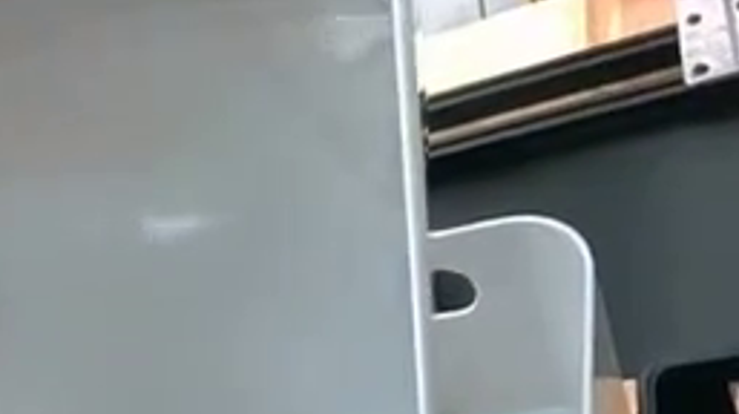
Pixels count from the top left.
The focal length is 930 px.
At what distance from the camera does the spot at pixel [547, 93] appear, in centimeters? It's about 64.8 cm away.
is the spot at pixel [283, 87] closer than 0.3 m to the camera Yep.
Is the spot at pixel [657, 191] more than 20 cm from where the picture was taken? Yep.
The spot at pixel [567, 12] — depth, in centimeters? Approximately 70.6 cm.
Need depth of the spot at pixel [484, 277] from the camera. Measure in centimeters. 26.4 cm or so.
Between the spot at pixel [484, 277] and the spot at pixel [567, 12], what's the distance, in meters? ~0.484 m
